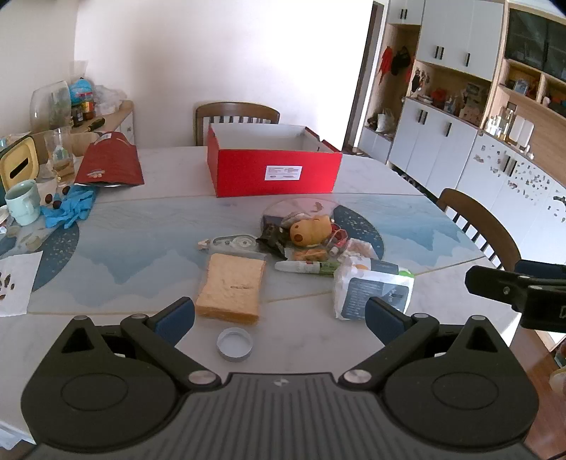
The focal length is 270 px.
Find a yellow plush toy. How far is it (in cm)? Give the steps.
Location: (311, 229)
Edges: (308, 219), (313, 245)
Apparent size = √((313 − 308)² + (245 − 219)²) = 26 px
Physical size ≈ 4.4 cm
Depth = focal length × physical size / apparent size = 270 × 4.4 / 26 = 45.7 cm
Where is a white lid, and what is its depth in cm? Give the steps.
Location: (235, 343)
Edges: (215, 344), (253, 344)
Apparent size = 253 − 215 = 38 px
Physical size ≈ 4.4 cm
Depth = focal length × physical size / apparent size = 270 × 4.4 / 38 = 31.3 cm
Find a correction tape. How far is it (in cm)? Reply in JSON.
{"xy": [235, 243], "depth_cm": 41.8}
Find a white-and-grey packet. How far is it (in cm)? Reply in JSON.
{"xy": [375, 288], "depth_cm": 33.3}
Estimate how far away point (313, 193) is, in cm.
62.1
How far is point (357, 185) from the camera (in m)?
0.703
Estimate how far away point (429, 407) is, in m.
0.043
